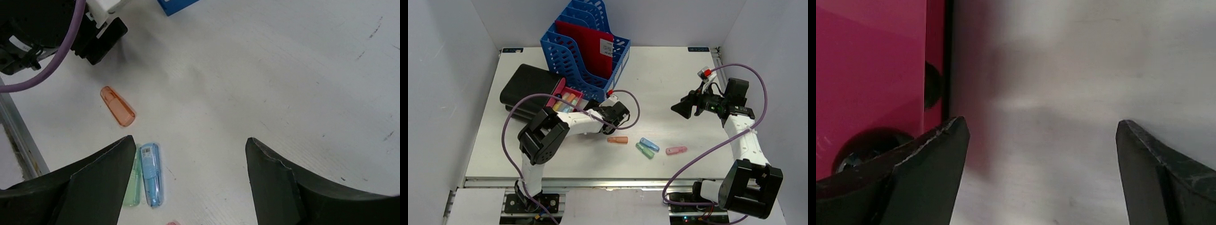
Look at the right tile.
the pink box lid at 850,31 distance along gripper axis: 0.022 m
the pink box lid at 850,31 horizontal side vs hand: Left
